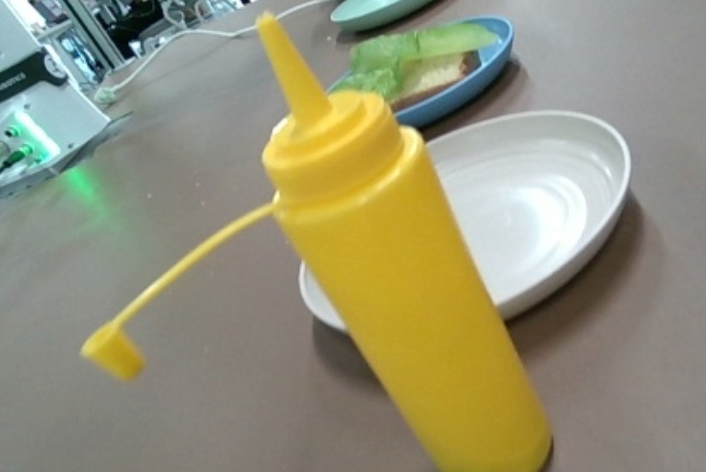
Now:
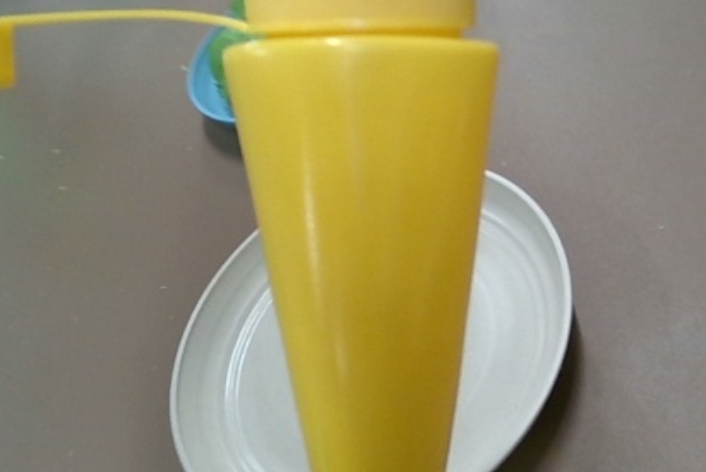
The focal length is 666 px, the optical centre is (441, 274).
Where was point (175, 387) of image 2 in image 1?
[305, 269]
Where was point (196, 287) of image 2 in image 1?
hidden
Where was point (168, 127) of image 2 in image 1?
hidden
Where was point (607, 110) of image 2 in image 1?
[656, 86]
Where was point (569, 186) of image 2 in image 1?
[626, 131]
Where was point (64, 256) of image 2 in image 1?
[204, 241]
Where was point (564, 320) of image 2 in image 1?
[623, 174]
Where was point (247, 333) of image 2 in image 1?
hidden
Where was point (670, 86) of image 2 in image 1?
out of view
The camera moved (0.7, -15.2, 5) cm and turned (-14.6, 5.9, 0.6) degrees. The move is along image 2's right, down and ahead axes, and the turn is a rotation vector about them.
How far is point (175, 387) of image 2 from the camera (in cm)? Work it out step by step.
Same point in image 1: (305, 269)
Lens distortion: small
With the camera's turn undone = (305, 269) rotated by (14.6, -5.9, -0.6) degrees = (224, 94)
Parallax in y = 94 - 387 = -293 px
Pixels from centre = 94 - 274 = -180 px
Depth = (focal length · move down - pixels from centre · move ahead) / parallax = (666 · (-15.2) - (-180) · 5) / (-293) = (-10123.2 - (-900)) / (-293) = -9223.2 / (-293) = 31.5 cm
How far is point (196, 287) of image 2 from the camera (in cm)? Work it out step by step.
Same point in image 1: hidden, so can't triangulate
Depth by eye ≈ 40.0 cm
